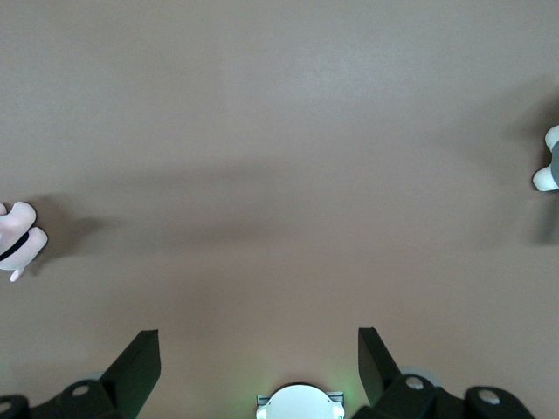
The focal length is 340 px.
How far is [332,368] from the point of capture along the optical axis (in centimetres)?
70.2

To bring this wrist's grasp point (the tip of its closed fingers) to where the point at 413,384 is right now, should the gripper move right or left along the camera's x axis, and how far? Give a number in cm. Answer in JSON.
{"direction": "right", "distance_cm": 5.1}

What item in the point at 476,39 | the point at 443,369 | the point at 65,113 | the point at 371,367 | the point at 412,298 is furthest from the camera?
the point at 443,369

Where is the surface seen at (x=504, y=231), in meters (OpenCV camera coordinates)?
(0.406, 0.038, 0.611)

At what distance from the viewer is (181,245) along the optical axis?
0.63 meters

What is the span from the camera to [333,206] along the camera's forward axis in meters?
0.61

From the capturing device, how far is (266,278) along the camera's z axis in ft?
2.12

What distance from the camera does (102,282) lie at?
65.8cm

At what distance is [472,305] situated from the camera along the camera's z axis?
65.3 centimetres

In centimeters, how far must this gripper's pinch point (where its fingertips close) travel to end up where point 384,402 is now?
8.0

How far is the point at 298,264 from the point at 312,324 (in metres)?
0.13

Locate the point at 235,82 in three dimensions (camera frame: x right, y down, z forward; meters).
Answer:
(-0.076, -0.210, 0.552)

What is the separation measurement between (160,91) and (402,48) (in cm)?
39.8

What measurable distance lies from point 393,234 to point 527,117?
29.2 centimetres

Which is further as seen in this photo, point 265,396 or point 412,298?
point 265,396

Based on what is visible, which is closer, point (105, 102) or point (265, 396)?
point (105, 102)

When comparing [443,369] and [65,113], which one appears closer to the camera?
[65,113]

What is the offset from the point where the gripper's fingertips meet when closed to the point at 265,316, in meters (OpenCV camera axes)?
(-0.022, 0.150, 0.507)

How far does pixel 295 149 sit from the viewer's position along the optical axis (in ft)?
1.90

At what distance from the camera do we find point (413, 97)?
0.55 meters

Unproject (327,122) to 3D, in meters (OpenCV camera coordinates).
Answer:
(0.078, -0.148, 0.566)

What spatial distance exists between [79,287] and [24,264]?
0.10 metres

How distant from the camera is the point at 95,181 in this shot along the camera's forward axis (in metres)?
0.60

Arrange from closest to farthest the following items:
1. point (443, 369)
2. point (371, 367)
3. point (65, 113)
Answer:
point (371, 367) < point (65, 113) < point (443, 369)

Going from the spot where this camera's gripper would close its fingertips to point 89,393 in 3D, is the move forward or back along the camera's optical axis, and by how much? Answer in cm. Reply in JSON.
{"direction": "back", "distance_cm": 6.2}

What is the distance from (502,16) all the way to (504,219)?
13.15 inches

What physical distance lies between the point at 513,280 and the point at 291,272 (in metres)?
0.42
